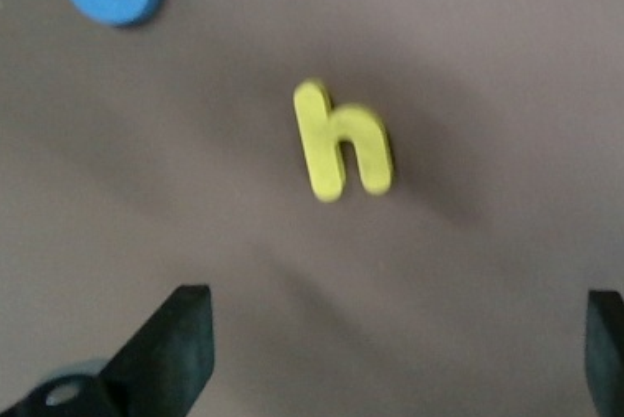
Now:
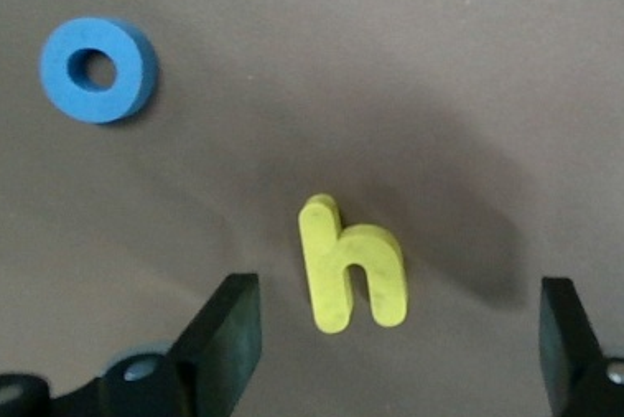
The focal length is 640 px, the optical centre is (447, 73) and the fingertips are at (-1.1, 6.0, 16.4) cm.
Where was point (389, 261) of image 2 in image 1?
[374, 134]
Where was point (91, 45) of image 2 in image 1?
out of view
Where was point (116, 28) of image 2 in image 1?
out of view
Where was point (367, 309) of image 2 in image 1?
[357, 179]
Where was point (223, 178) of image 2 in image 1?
[224, 73]
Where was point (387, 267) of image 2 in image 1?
[372, 139]
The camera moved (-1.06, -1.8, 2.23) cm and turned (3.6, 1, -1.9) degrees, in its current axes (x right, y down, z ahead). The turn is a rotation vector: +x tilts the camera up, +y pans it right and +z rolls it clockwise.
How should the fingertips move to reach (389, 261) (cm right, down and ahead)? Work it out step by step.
In image 1: (374, 134)
Lens distortion: small
With the camera's turn undone = (374, 134) rotated by (-3.6, -1, 1.9) degrees = (359, 172)
Shift in y = 172 - 261 = -89 px
Pixels from centre = 172 - 73 = 99 px
Depth = (focal length * move down - pixels from centre * move ahead) / shift = (640 * (-1.8) - 99 * 2.23) / (-89) = (-1152 - 220.77) / (-89) = -1372.77 / (-89) = 15.4 cm
Right of the camera = (x - centre x) * depth / focal length = (389 - 447) * 15.4 / 640 = -1.4 cm
Down from the camera = (y - centre y) * depth / focal length = (261 - 73) * 15.4 / 640 = 4.5 cm
From the fingertips = (right, down, depth) - fingertips = (-1.4, 4.5, 15.4) - (-1.1, 6.0, 16.4) = (-0.3, -1.5, -1.0) cm
Would closing now pinch that exact spot? maybe
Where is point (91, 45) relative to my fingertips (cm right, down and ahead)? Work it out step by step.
In image 1: out of view, so can't triangulate
Depth: about 14.8 cm
Right of the camera = (x - centre x) * depth / focal length = (91 - 447) * 14.8 / 640 = -8.2 cm
Down from the camera = (y - centre y) * depth / focal length = (45 - 73) * 14.8 / 640 = -0.6 cm
From the fingertips = (right, down, depth) - fingertips = (-8.2, -0.6, 14.8) - (-1.1, 6.0, 16.4) = (-7.1, -6.6, -1.6) cm
Would closing now pinch that exact spot? no
